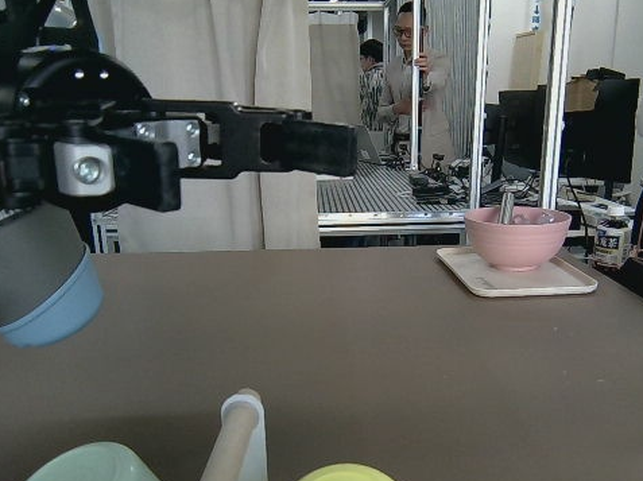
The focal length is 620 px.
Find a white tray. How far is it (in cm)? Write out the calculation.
Location: (556, 278)
Opposite edges: (450, 268), (596, 284)
Apparent span = √((596 − 450)² + (284 − 268)²) = 147 px
Physical span ≈ 26.0 cm
Depth = focal length × physical span ÷ apparent span = 620 × 26.0 ÷ 147 = 109.7 cm
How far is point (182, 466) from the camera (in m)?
0.556
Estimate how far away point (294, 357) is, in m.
0.791
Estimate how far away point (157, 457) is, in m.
0.571
